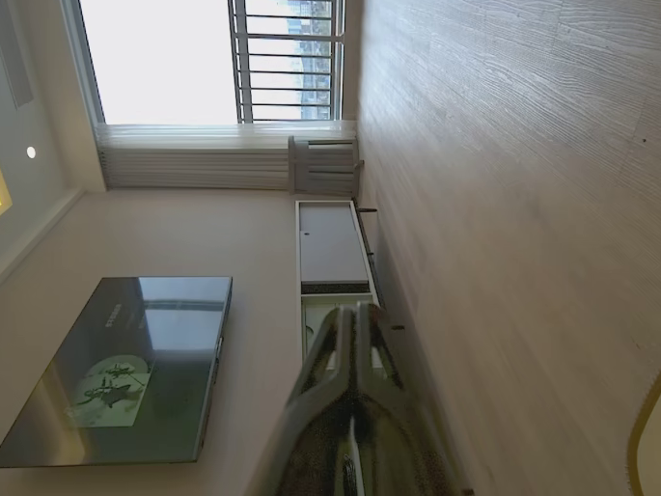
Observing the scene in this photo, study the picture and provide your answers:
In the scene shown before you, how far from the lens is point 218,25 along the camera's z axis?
3.894 meters

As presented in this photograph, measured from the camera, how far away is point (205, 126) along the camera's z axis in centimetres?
418.3

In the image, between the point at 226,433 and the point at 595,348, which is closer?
the point at 595,348

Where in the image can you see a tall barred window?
[198,12]

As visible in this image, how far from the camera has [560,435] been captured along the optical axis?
90.4 cm

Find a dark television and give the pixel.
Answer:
(121, 372)

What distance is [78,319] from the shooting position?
251.4 cm

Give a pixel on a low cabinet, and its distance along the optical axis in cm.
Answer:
(328, 248), 231.7 cm

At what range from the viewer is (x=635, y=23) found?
0.641m

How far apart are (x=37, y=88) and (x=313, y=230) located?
2870 mm

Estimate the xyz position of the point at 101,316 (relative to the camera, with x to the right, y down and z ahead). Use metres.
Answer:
(-1.196, 0.355, 2.535)

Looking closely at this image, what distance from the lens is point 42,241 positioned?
135.47 inches

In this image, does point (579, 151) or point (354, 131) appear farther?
point (354, 131)

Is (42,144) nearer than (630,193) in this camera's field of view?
No

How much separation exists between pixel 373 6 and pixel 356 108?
36.23 inches

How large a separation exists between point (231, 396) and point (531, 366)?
1473 mm

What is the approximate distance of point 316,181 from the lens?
3633mm

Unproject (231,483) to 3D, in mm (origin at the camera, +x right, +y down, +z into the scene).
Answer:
(-365, 869, 1773)

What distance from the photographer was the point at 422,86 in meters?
1.817

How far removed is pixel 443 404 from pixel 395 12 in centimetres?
177.8
